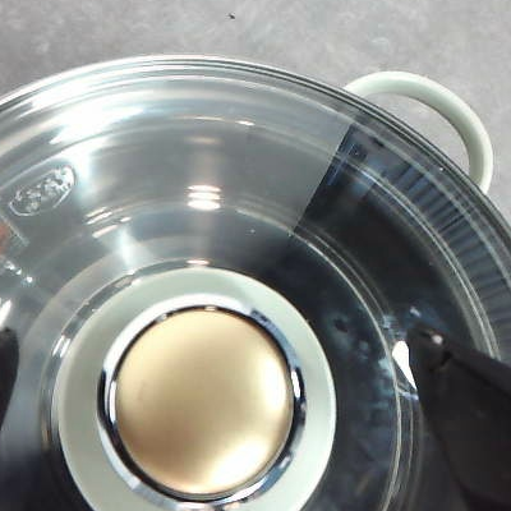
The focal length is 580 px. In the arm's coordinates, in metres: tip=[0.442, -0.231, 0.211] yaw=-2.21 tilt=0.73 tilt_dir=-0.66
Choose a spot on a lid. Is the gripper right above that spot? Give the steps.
Lid: at (123, 201)
Where the gripper would land: (213, 344)
Gap right in the picture ~ -0.037 m
Gap up in the picture ~ 0.075 m
Picture right, in the arm's axes = (cos(yaw), sin(yaw)) = (cos(-2.21), sin(-2.21)) = (-0.597, -0.803)
Picture up, in the arm's axes = (-sin(yaw), cos(yaw)) = (0.803, -0.597)
Move = gap right * picture right + gap up * picture up = -0.037 * (-0.597, -0.803) + 0.075 * (0.803, -0.597) = (0.082, -0.015) m
Goal = tip + move = (0.442, -0.231) + (0.082, -0.015) = (0.524, -0.246) m
Distance to move = sqrt(0.082**2 + (-0.015)**2) = 0.083 m
Lined up (within 0.02 m)? 0.083 >= 0.02, so no
